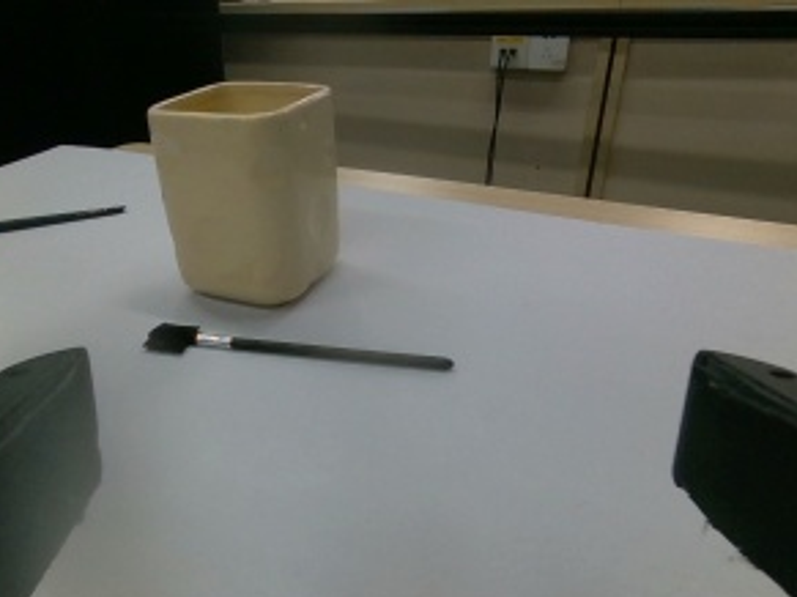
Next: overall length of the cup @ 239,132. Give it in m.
0.135

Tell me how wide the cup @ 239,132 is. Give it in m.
0.096

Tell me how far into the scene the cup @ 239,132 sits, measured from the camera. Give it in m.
0.287

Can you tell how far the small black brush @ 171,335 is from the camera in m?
0.324

